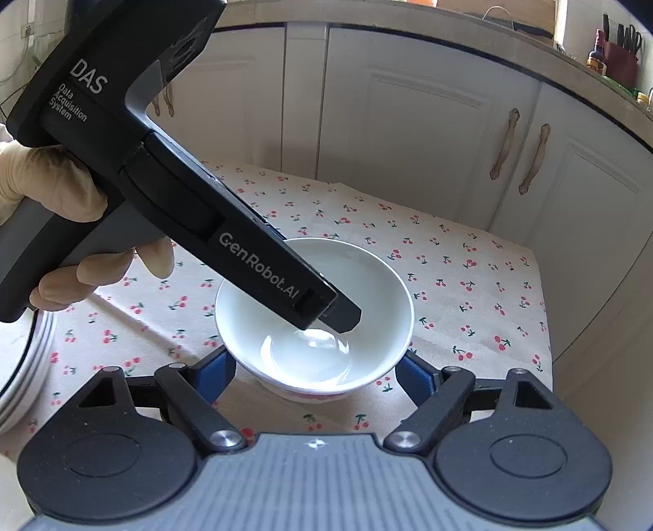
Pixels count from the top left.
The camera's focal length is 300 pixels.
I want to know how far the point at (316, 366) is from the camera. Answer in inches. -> 6.5 inches.
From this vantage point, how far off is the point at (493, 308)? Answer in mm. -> 253 millimeters.
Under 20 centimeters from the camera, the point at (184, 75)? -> No.
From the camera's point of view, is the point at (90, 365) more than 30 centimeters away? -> No.
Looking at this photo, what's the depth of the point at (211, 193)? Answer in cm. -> 7.6 centimeters.
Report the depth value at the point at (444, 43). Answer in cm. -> 34.7 centimeters.
